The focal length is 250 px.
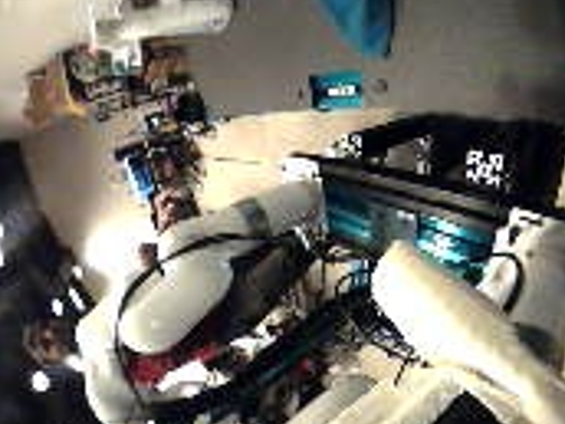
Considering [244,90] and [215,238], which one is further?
[244,90]

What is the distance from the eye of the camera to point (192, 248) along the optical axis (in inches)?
14.12

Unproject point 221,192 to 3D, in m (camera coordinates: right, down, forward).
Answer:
(-0.912, -0.291, 3.655)

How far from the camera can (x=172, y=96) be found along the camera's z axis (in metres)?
3.536

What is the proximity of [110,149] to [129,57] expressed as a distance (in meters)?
4.641

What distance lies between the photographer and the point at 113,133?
15.418 feet

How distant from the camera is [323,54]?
0.275 meters

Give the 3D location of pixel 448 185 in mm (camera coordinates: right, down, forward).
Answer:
(227, -35, 293)

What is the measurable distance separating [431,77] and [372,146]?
274 mm

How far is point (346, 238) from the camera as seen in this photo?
0.502 metres

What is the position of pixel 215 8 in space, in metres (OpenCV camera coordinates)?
(-0.134, -0.375, 0.367)

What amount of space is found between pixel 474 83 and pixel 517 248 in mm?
202

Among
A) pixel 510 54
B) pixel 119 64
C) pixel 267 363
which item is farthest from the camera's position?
pixel 119 64

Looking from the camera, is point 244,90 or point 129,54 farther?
point 129,54

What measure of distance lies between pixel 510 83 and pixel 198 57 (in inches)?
28.63

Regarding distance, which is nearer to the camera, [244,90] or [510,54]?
[510,54]

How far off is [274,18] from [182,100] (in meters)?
3.514

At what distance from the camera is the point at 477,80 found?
0.484 ft

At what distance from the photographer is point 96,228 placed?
4.953 m

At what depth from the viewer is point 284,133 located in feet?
5.999

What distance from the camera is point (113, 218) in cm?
509.6

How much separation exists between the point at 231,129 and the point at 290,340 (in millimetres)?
2513

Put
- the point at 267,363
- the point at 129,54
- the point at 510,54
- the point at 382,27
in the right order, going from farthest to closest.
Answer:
the point at 129,54
the point at 267,363
the point at 382,27
the point at 510,54
